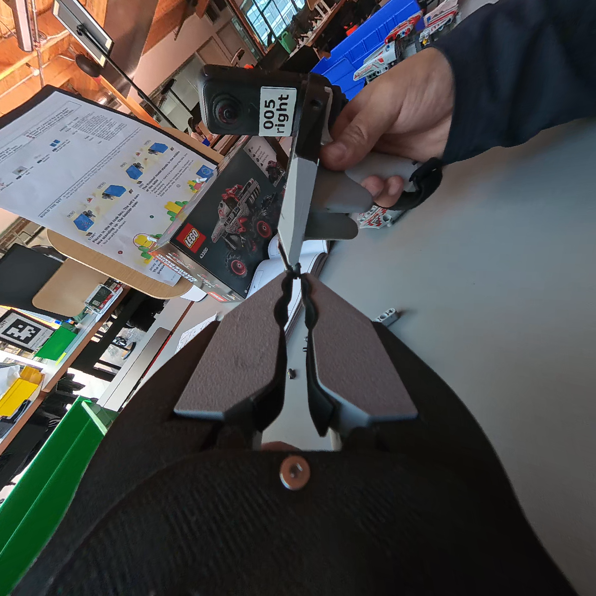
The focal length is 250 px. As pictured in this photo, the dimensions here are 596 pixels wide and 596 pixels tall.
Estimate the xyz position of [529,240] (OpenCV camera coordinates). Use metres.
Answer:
(0.169, -0.042, 0.182)

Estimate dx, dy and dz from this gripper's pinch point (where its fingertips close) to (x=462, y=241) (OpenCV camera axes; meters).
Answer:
(0.143, -0.034, 0.065)

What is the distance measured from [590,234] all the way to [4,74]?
21.064ft

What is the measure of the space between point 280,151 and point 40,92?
52.2 cm

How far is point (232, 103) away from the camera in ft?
0.67

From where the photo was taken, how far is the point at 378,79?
172 millimetres

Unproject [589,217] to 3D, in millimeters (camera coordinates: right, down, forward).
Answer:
(194, -53, 167)

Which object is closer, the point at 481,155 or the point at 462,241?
the point at 462,241

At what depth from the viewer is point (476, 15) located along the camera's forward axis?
0.16 meters

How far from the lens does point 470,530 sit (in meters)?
0.04

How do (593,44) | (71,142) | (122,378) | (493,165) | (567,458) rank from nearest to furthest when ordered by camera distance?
(567,458) → (593,44) → (493,165) → (71,142) → (122,378)

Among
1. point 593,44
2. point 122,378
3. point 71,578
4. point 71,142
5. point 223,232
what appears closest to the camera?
point 71,578

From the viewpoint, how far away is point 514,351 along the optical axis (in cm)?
15.2

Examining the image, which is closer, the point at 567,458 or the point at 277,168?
the point at 567,458

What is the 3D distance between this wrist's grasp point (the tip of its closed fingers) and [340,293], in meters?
0.13

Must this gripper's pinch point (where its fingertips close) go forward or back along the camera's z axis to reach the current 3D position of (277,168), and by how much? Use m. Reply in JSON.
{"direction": "forward", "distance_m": 0.295}

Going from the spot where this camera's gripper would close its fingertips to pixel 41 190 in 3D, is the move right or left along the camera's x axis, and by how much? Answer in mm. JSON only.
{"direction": "left", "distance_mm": 430}

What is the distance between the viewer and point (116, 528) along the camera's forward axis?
4.3 centimetres

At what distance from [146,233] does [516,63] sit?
0.49 meters

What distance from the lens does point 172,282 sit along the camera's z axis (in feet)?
1.41

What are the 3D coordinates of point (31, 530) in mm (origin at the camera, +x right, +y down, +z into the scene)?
(-297, 258, 278)

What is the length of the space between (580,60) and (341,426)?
0.26 metres

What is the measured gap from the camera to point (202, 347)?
3.30 inches

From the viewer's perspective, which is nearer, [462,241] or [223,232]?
[462,241]

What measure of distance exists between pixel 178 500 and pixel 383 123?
0.21 metres

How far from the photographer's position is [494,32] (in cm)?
15.7

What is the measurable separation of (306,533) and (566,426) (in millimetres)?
155
